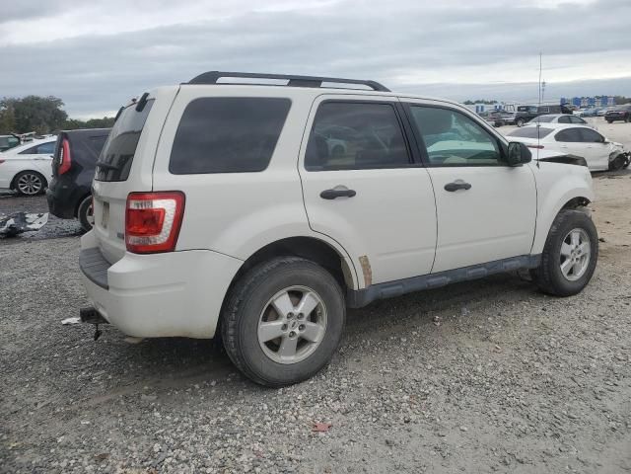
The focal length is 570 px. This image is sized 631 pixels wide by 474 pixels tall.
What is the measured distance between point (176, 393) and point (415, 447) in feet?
5.11

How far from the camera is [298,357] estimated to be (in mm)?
3664

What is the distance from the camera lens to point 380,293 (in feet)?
13.2

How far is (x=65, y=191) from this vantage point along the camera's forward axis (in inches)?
345

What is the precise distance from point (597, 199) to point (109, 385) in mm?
10906

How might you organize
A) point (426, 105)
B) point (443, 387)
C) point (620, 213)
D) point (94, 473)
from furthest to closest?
1. point (620, 213)
2. point (426, 105)
3. point (443, 387)
4. point (94, 473)

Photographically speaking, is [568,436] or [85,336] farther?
[85,336]

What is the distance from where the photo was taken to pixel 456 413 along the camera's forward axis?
3.33 meters

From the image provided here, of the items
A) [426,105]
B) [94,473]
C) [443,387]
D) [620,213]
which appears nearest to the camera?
[94,473]

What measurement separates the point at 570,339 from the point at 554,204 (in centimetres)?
127

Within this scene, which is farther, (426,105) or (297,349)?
(426,105)

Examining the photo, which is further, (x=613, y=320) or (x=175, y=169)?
(x=613, y=320)

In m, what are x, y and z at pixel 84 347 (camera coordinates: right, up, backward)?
(-1.80, -0.86, -4.46)

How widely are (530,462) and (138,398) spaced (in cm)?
233

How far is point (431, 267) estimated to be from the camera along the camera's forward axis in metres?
4.27

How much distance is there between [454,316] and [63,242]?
21.4ft

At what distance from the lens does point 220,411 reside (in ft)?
11.2

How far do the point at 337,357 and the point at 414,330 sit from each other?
80 centimetres

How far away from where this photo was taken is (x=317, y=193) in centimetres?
363

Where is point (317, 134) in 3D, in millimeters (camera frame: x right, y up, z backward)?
(16, 669, -3750)

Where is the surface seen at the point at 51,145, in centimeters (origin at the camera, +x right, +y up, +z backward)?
(-680, 235, -1475)

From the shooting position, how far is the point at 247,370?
137 inches

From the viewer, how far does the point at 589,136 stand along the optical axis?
53.9 ft
